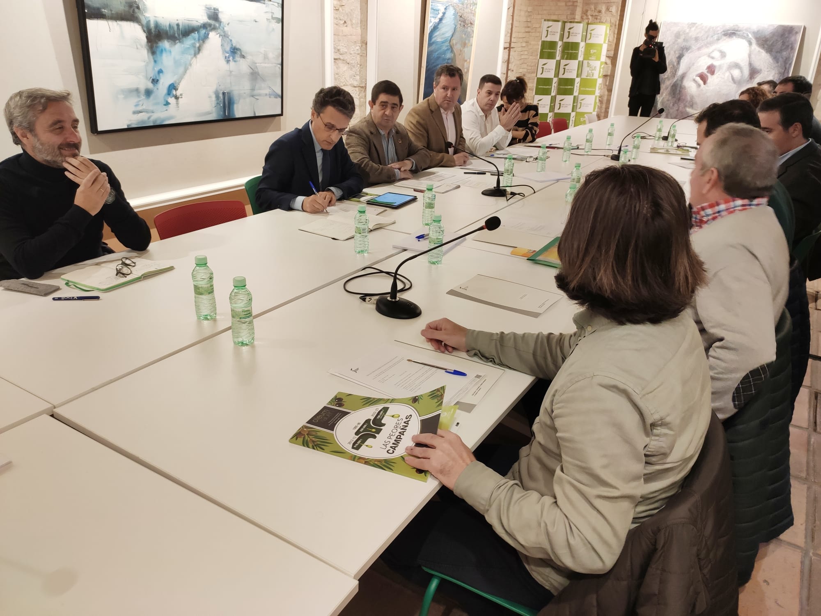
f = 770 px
- With the white booklet at (419, 376) as zero, what's the depth of the notebook at (109, 275)? Measure in meters.
- Something like 0.37m.
- Roughly how far is the olive oil brochure at (372, 429) from the white booklet at (419, 376) in the actual scene? Measure in meters.
- Estimated: 0.18m.
- Work out which of the gooseneck microphone at (405, 304) and the olive oil brochure at (372, 429) is closer to the camera.
- The closer one is the olive oil brochure.
- Out of the spot at pixel (764, 272) and the spot at pixel (122, 446), which one is the farther away?
- The spot at pixel (764, 272) is further.
- In this picture, how far from the camera is the spot at pixel (185, 339)? Measure in meters.
- I'd say 1.46m.
- Distance of the spot at pixel (34, 193) from the lens? Measure in meters.
- 1.80m, roughly.
- Distance, the gooseneck microphone at (405, 304) to the notebook at (109, 275)? Measure in meters.
- About 0.68m, straight-line.
- Checking: how far is the spot at pixel (122, 446) from the spot at pixel (34, 193)? Measure in meters.
- My estimate is 0.91m.
